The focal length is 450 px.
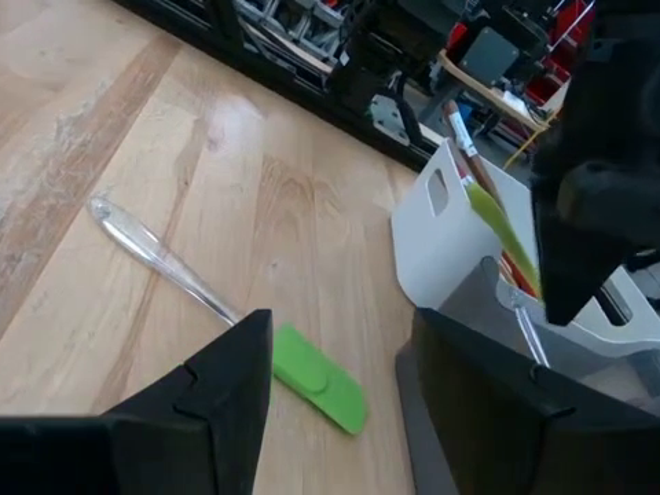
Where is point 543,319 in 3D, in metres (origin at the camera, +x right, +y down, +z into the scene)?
(0.138, 0.047, 0.300)

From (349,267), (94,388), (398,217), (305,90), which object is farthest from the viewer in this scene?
(305,90)

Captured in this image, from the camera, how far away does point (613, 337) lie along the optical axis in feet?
1.169

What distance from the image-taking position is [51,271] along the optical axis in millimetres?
183

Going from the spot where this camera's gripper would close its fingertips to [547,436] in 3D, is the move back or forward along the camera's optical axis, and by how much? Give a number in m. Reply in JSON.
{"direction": "back", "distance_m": 0.050}

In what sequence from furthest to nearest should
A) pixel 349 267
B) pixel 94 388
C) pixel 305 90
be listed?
1. pixel 305 90
2. pixel 349 267
3. pixel 94 388

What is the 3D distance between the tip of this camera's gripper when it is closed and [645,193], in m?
0.125

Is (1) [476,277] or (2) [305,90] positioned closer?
(1) [476,277]

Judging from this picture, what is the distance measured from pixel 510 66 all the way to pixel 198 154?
2.219m

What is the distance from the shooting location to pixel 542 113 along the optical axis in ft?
8.048

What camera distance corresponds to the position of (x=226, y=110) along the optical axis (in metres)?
0.371

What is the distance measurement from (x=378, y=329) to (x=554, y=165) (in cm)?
13.7

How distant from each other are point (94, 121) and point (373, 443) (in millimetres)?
245

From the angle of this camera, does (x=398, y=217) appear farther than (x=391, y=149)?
No

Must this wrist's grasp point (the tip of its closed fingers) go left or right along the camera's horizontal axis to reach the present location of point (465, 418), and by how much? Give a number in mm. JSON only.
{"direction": "right", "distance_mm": 22}

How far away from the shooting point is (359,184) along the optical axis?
0.419m

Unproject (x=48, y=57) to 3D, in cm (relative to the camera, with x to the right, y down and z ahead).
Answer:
(-18.7, -12.7, 28.2)

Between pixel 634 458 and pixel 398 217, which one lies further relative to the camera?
pixel 398 217

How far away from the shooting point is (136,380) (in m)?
0.174

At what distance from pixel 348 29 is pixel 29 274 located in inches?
14.59

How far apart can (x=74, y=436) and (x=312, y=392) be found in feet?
0.627

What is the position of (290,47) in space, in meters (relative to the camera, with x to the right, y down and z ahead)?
(-0.044, -0.222, 0.493)

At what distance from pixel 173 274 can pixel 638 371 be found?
355 millimetres

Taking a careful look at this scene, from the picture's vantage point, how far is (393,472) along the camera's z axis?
0.721 ft

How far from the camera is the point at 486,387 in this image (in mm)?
74

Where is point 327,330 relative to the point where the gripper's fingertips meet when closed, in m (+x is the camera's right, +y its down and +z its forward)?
(-0.004, 0.029, 0.150)

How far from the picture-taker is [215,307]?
22.3 centimetres
